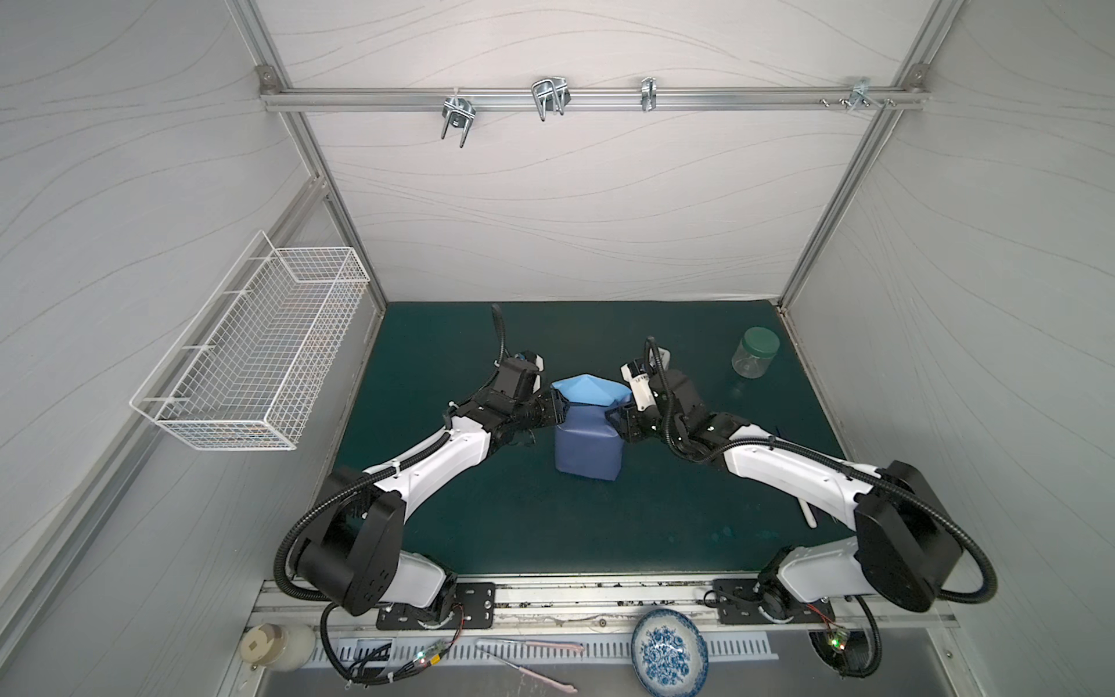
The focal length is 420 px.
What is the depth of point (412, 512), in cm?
49.8
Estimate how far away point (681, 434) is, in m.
0.660
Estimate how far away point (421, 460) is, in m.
0.507
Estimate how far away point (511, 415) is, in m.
0.681
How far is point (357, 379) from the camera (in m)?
1.132
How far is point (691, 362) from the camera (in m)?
1.094
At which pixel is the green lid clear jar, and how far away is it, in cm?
(754, 357), 102.7 cm
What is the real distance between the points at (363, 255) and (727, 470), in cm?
101.0
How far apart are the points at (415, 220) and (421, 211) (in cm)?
2.8
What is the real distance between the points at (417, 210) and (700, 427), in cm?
82.0
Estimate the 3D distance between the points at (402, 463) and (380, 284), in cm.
86.8
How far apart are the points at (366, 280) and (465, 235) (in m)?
0.339
